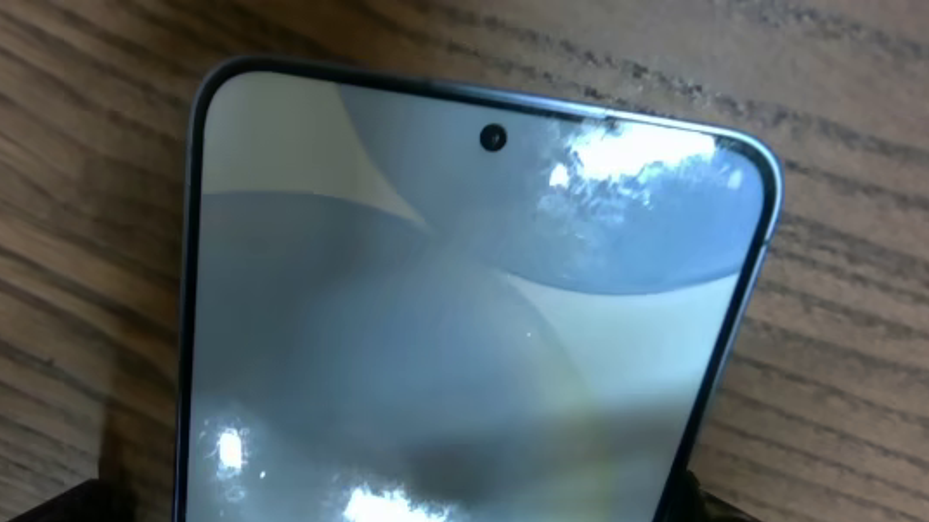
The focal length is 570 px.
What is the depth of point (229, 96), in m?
0.07
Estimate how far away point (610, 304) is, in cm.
8.0
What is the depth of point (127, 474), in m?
0.10
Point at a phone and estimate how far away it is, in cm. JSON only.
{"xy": [475, 250], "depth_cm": 7.8}
